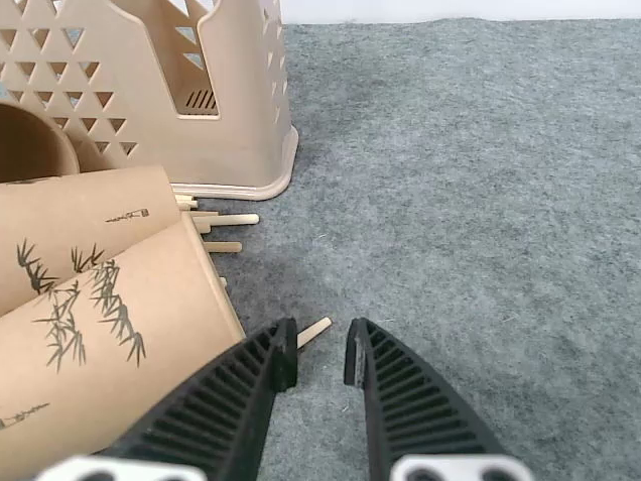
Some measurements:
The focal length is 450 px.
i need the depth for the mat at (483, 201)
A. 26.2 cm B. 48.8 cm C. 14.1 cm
A
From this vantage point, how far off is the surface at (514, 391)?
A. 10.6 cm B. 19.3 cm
B
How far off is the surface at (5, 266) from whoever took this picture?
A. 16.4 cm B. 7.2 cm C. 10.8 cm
A
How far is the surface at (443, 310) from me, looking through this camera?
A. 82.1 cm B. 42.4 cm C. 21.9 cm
C
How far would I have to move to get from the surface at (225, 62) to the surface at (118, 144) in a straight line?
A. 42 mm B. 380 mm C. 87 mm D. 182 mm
C
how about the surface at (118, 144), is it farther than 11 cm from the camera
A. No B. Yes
B
